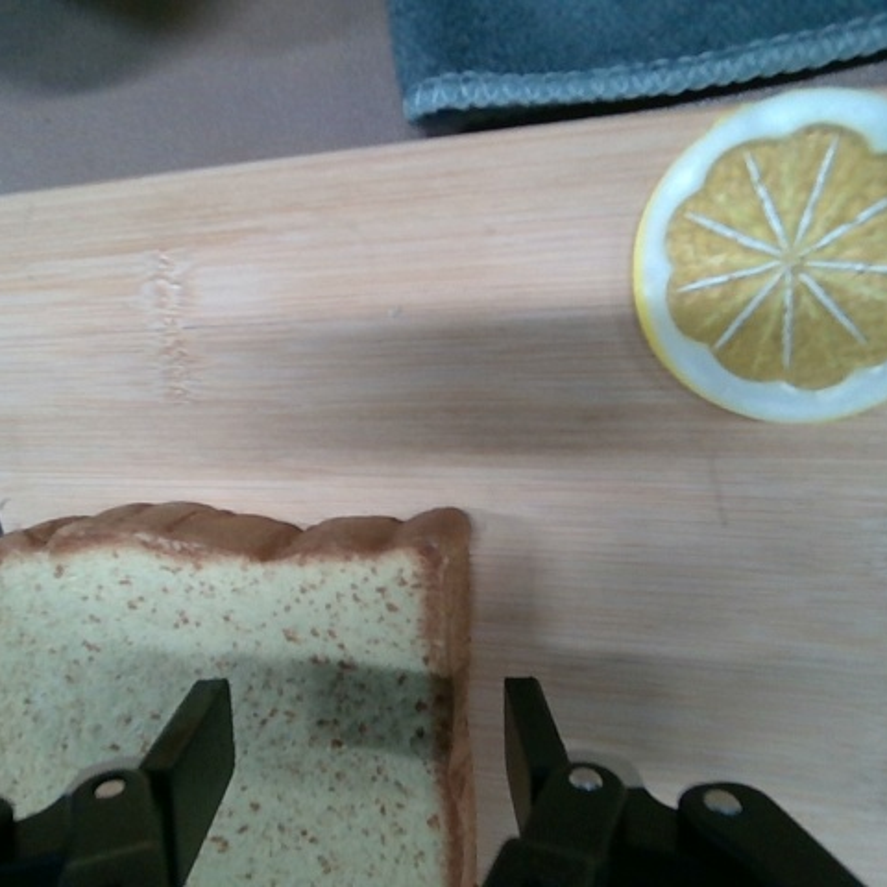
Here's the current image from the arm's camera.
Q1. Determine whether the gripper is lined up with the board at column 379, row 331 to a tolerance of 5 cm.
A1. No.

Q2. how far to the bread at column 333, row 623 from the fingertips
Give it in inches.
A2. 0.9 in in a straight line.

